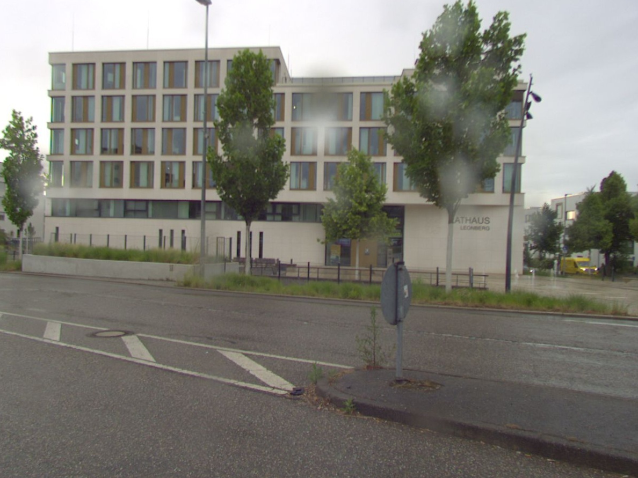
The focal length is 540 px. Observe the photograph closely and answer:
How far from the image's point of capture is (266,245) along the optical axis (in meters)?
52.8

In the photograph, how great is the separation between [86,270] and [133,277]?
8.38ft

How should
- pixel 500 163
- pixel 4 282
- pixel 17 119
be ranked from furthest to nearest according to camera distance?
pixel 17 119, pixel 4 282, pixel 500 163

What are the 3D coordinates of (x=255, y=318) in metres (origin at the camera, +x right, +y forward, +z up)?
(-1.28, 10.74, -1.56)

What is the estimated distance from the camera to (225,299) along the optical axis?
48.0 ft

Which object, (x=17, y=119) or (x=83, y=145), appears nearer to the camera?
(x=17, y=119)

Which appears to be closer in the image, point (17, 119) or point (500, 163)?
point (500, 163)

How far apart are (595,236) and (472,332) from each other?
42780mm

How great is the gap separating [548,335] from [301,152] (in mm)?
44194

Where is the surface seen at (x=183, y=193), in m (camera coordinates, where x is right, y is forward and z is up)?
(-13.46, 51.94, 4.34)

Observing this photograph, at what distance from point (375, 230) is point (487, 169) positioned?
14.2 m

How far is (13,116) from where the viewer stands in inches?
960

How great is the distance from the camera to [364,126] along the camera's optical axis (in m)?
51.1

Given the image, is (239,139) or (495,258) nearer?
(239,139)

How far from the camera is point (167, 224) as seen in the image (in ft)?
172

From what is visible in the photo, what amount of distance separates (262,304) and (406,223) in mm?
40916

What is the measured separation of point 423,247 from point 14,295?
42.5 meters

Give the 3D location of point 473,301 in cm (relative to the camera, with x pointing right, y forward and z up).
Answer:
(359, 1298, -142)

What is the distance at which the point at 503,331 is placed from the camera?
31.0 ft

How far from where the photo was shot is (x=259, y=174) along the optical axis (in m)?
18.4

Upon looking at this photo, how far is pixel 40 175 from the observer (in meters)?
25.1

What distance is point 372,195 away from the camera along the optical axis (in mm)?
29017

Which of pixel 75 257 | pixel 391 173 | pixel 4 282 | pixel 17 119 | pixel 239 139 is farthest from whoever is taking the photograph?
pixel 391 173
